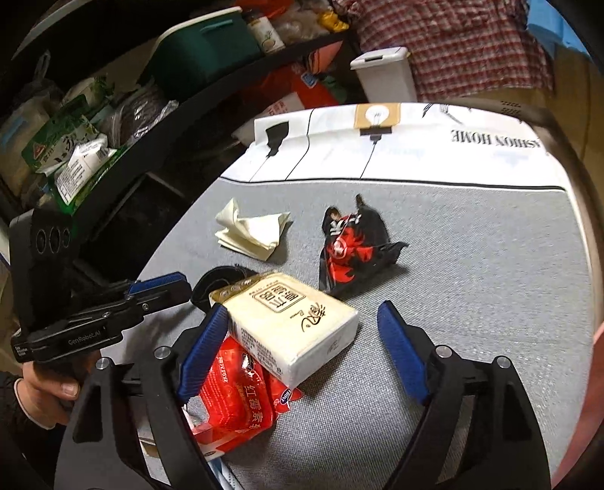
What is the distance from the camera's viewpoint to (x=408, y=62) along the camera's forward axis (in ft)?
1.963

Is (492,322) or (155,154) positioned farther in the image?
(155,154)

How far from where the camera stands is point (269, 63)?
0.404 meters

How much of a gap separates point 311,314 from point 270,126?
33.4 cm

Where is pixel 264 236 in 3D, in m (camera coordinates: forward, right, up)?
(0.182, -0.030, 0.009)

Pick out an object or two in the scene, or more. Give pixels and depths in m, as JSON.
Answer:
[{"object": "white pack", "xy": [290, 320], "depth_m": 0.107}, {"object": "red wrapper", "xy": [238, 399], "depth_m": 0.119}]

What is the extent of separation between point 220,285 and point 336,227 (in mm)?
99

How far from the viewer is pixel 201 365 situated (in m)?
0.078

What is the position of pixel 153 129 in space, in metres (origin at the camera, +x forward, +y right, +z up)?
(0.268, -0.228, 0.182)

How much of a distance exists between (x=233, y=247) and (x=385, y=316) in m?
0.169

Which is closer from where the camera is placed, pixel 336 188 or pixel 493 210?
pixel 493 210

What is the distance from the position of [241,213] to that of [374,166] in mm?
159

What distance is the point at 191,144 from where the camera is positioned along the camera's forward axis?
474 millimetres

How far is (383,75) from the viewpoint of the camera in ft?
1.919

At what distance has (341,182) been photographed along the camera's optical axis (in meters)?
0.224

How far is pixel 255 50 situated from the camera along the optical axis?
1.317 ft

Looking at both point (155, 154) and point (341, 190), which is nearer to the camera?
point (341, 190)

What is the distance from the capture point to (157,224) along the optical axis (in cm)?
44.6
